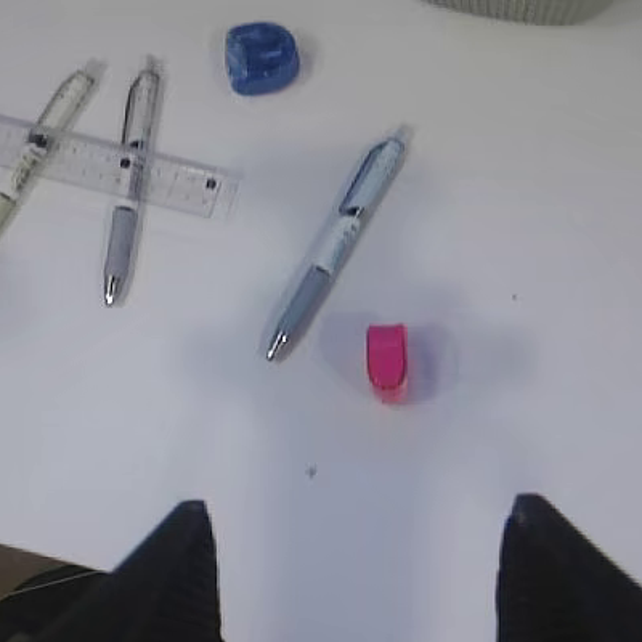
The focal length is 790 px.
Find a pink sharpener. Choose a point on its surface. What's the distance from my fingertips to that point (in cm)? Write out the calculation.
Where the fingertips would meet: pixel (351, 519), depth: about 12.1 cm
Pink sharpener: pixel (386, 341), depth: about 37.3 cm
Ahead = object depth - fingertip depth = 37.3 - 12.1 = 25.2 cm
Right of the fingertips: about 1.4 cm
Down from the fingertips: about -3.2 cm
Straight-line distance = sqrt(ahead^2 + right^2 + down^2) = sqrt(25.2^2 + 1.4^2 + (-3.2)^2) = 25.4 cm
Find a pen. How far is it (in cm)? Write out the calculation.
Position in the image: (379, 167)
Edges: (272, 360), (398, 133)
Size in pixels = sqrt((398 - 272)^2 + (360 - 133)^2) = 260 px
True size: about 14.0 cm
Depth = focal length * true size / size in pixels = 790 * 14.0 / 260 = 42.5 cm
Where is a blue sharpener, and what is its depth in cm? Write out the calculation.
Position in the image: (262, 55)
Edges: (226, 63), (297, 52)
Size in pixels = sqrt((297 - 226)^2 + (63 - 52)^2) = 72 px
True size: about 4.0 cm
Depth = focal length * true size / size in pixels = 790 * 4.0 / 72 = 43.9 cm
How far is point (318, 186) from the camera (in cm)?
43.2
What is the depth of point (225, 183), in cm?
43.6
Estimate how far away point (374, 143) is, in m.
0.43
